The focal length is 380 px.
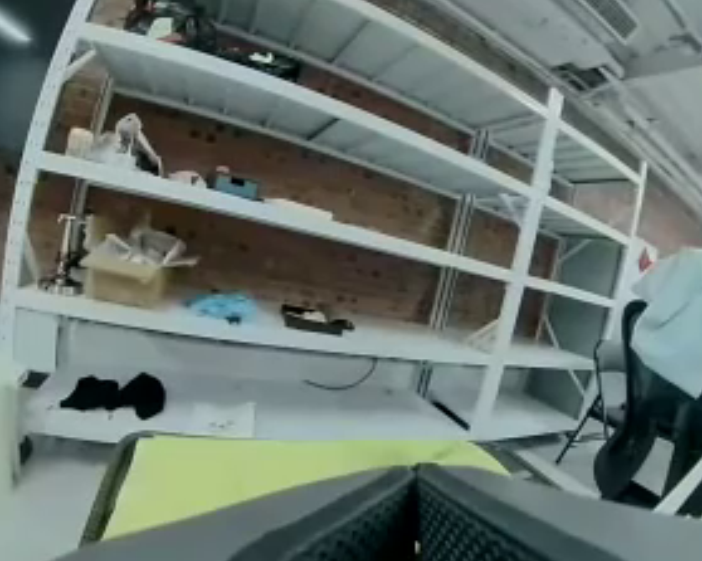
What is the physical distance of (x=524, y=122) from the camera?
72.35 inches

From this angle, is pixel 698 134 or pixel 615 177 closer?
pixel 615 177

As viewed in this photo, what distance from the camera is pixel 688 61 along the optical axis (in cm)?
171.2

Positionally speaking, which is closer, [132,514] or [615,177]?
[132,514]

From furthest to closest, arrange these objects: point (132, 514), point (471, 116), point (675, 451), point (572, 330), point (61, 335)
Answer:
point (572, 330), point (471, 116), point (61, 335), point (675, 451), point (132, 514)

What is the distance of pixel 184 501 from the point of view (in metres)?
0.35

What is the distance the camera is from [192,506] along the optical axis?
342mm

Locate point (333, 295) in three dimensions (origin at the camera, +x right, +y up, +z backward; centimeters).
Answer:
(-9.8, -8.2, -207.0)

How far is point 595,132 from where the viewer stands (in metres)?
2.66

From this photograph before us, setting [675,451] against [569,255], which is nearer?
[675,451]

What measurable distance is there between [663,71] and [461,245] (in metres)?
1.94

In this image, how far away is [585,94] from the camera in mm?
2310

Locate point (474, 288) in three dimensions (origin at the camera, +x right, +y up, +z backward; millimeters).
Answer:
(801, -48, -2380)

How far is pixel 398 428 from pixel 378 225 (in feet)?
3.58

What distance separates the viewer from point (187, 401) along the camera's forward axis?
1492 millimetres

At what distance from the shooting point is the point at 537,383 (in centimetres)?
251.7

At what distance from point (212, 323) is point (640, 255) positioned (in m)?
2.65

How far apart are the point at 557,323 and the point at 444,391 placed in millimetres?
1010

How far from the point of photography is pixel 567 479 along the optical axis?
1.70 meters

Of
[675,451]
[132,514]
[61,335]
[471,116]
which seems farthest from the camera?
[471,116]

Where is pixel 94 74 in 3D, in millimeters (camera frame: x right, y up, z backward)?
(-1188, 923, -1472)

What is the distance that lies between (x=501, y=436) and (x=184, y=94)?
2223 millimetres

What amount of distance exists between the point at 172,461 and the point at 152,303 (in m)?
0.93
